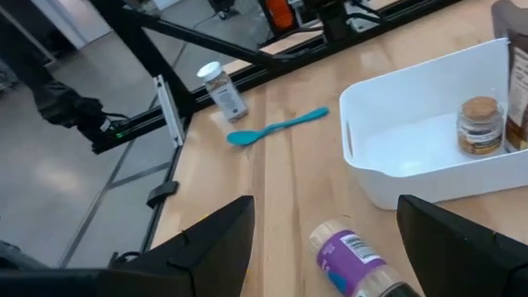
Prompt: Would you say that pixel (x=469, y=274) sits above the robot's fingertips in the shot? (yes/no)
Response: No.

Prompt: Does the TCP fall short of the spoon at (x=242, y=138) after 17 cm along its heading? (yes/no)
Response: Yes

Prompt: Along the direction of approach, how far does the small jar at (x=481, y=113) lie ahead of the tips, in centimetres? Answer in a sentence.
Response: Measured along the approach axis, the fingertips are short of the small jar at (x=481, y=113) by 18.8 cm.

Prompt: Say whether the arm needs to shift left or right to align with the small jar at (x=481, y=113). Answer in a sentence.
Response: In this image, the small jar at (x=481, y=113) sits on the gripper's right.

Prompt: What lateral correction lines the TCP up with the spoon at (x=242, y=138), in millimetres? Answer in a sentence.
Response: The lateral move that lines the hand up with the spoon at (x=242, y=138) is 101 mm left.

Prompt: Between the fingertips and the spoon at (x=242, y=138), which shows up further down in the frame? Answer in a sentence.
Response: The fingertips are further down in the frame.

